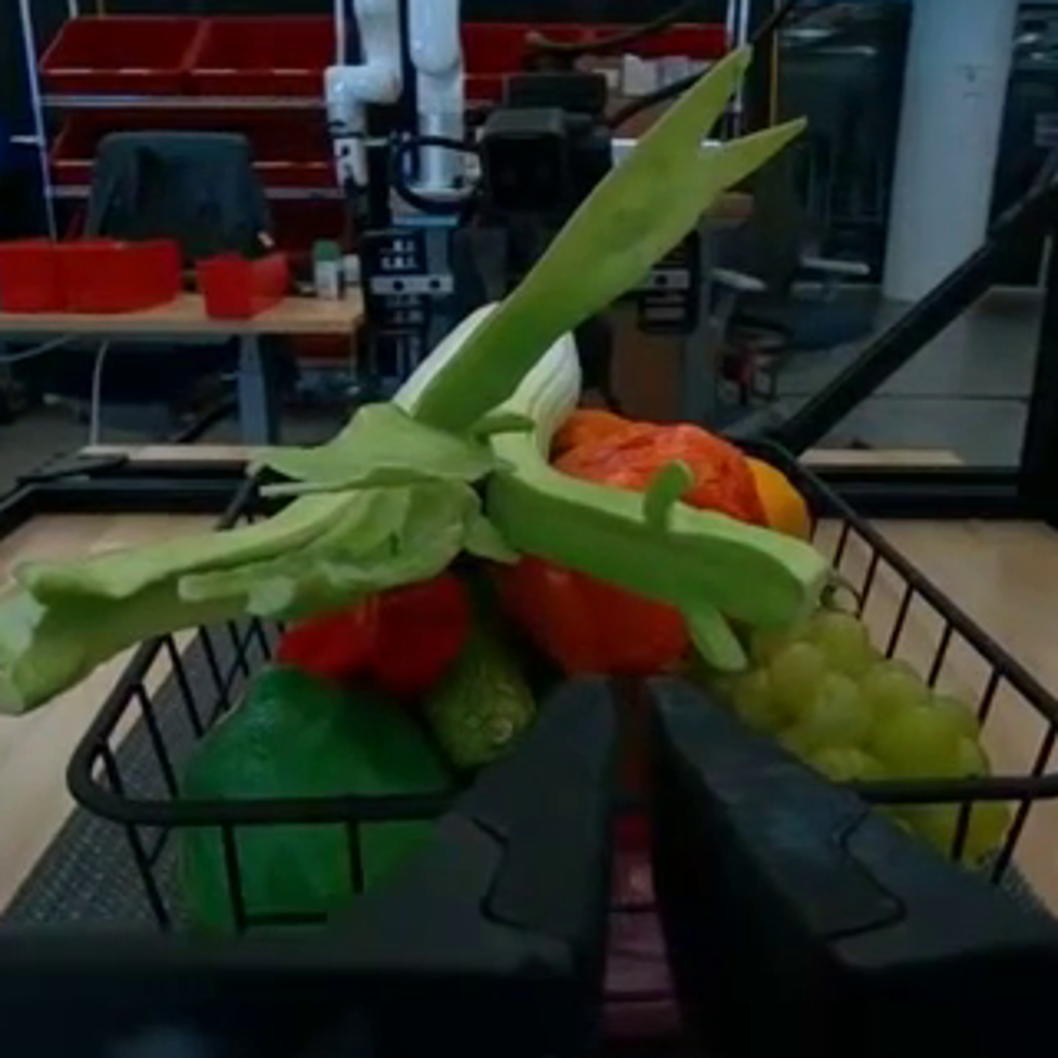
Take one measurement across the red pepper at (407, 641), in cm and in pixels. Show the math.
True size ≈ 4.0 cm
Opposite edges: (315, 672), (468, 621)
Size in the image = √((468 − 315)² + (672 − 621)²) = 161 px
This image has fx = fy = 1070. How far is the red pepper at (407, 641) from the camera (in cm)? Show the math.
Depth = focal length × true size / size in the image = 1070 × 4.0 / 161 = 26.6 cm
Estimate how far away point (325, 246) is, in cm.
237.2
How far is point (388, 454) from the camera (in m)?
0.229
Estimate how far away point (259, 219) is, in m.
3.035
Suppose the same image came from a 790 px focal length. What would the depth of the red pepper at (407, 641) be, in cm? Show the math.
Depth = focal length × true size / size in the image = 790 × 4.0 / 161 = 19.6 cm
